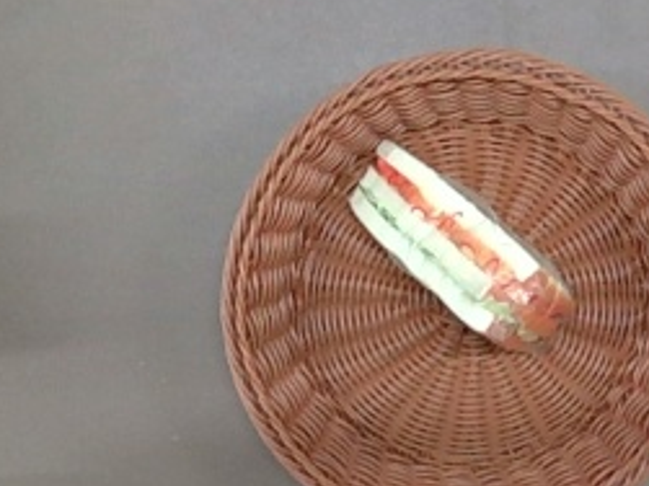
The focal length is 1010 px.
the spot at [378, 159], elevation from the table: 0.039 meters
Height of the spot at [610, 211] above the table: 0.019 meters
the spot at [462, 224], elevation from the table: 0.108 meters
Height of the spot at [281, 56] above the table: 0.000 meters
